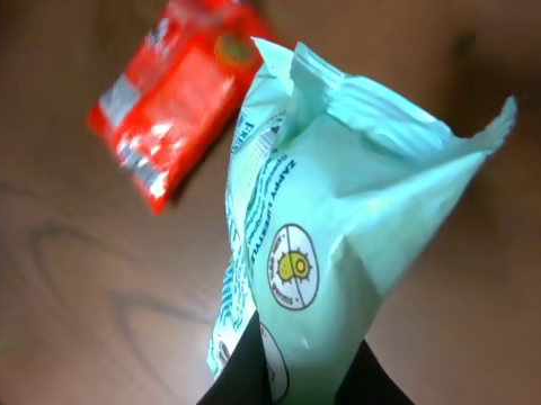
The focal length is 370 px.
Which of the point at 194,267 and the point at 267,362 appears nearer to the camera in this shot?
the point at 267,362

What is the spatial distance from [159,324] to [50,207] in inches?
6.01

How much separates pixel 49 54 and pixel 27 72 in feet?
0.098

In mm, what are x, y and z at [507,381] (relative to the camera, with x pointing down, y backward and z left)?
(110, -214, -145)

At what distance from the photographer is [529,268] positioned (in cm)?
21.3

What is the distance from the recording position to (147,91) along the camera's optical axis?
0.893 feet

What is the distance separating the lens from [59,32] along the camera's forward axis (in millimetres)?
350

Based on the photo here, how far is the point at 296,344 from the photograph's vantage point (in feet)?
0.229

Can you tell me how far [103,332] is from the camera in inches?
12.51

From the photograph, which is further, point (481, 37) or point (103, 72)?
point (103, 72)

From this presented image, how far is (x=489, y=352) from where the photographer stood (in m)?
0.218

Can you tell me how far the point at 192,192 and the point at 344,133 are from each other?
22.3 centimetres

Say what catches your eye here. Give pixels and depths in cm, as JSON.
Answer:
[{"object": "mint-green packet", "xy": [329, 203], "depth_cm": 7.2}]

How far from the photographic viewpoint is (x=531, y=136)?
0.216 metres

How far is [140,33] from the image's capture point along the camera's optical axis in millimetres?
319

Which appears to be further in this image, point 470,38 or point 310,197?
point 470,38

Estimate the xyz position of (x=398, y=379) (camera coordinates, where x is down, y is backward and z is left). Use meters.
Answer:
(0.117, -0.236, -0.085)

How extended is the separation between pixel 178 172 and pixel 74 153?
0.127 meters
